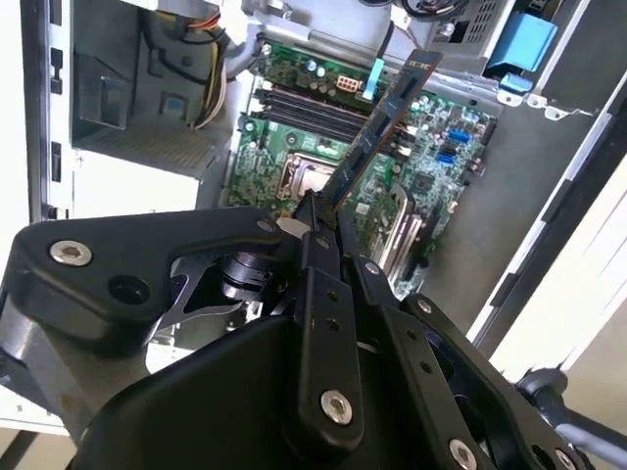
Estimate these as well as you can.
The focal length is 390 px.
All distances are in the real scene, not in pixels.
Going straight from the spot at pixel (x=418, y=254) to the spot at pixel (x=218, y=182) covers 23.8 cm.
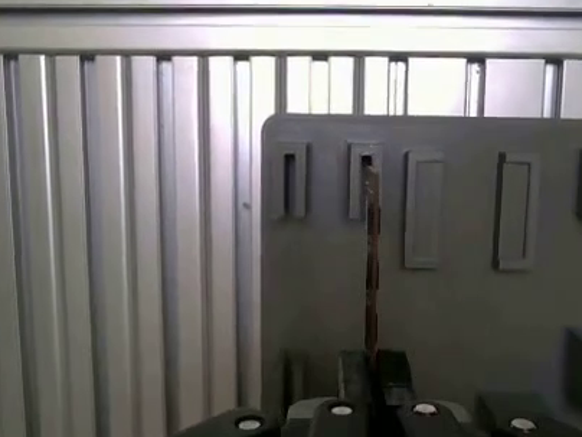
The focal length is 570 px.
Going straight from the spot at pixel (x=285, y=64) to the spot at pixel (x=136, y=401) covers 19.9 cm.
